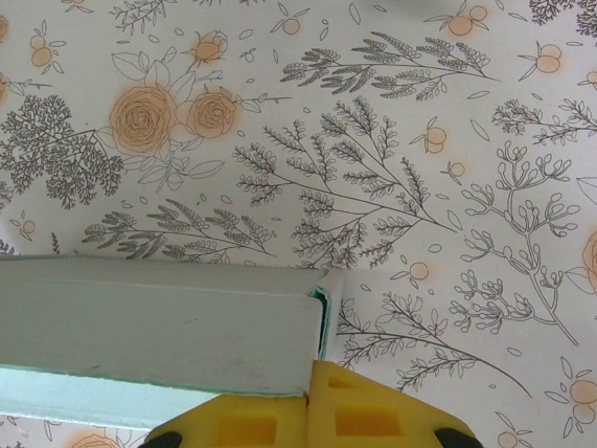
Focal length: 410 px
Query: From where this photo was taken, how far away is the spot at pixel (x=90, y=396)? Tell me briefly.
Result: The spot at pixel (x=90, y=396) sits about 86 mm away.
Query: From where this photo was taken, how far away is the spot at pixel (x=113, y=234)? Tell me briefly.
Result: The spot at pixel (x=113, y=234) sits about 229 mm away.
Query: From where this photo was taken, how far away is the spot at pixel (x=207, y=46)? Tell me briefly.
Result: The spot at pixel (x=207, y=46) sits about 232 mm away.
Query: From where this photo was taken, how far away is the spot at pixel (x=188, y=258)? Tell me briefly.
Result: The spot at pixel (x=188, y=258) sits about 221 mm away.
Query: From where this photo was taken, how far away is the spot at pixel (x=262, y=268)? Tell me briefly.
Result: The spot at pixel (x=262, y=268) sits about 211 mm away.
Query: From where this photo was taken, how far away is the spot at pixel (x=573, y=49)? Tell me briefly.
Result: The spot at pixel (x=573, y=49) sits about 204 mm away.
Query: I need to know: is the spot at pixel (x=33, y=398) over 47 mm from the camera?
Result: Yep.
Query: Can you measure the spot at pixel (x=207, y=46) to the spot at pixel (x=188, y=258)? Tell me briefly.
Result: I get 119 mm.
